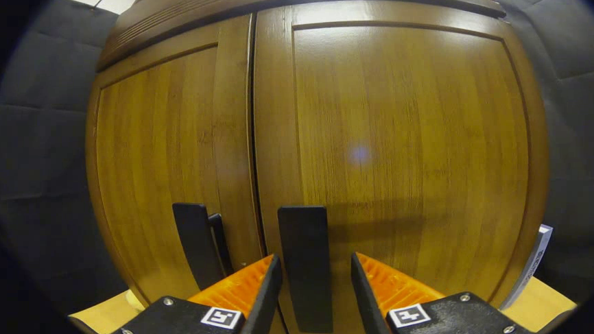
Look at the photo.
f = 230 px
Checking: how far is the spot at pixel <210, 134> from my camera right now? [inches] roughly 6.5in
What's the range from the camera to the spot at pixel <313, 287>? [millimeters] roughly 135mm
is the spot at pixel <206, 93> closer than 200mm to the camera yes
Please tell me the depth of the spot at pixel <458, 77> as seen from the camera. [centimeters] roughly 12.3cm
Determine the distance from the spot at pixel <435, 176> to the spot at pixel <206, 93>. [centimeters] roughly 19.4cm
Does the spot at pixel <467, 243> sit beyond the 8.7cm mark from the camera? yes
